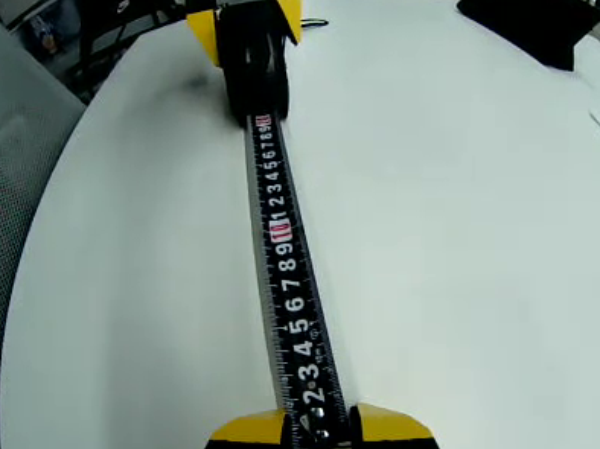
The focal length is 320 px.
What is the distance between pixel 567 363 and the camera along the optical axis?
0.111m

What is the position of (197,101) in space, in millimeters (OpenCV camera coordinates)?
(-94, -114, 271)

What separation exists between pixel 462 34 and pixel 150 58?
0.432 metres

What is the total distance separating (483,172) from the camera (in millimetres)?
189

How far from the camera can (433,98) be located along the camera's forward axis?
0.802 feet

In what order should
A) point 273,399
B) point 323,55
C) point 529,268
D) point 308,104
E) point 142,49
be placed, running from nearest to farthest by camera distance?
point 273,399 → point 529,268 → point 308,104 → point 323,55 → point 142,49

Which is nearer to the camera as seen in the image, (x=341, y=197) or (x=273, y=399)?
(x=273, y=399)

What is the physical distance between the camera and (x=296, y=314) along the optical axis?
13.7 cm

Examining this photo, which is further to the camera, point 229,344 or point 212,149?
point 212,149

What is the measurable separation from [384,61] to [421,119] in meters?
0.105

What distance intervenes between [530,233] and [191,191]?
21.4 cm

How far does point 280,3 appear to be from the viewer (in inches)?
7.77

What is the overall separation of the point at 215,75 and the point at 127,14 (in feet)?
2.990

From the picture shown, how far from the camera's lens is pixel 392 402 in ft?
0.382

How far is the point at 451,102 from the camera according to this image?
0.240 metres

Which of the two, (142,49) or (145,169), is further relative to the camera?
(142,49)

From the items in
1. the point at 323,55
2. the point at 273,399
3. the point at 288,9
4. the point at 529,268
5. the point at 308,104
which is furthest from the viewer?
the point at 323,55

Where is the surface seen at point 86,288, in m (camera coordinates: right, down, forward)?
(-0.132, 0.036, 0.165)

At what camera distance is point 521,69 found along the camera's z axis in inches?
11.57

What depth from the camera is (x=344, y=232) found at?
0.170 metres

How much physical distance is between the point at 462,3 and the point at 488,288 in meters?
0.542

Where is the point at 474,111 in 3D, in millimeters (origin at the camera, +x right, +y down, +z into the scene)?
(144, -98, 232)

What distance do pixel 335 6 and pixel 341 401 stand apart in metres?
0.524
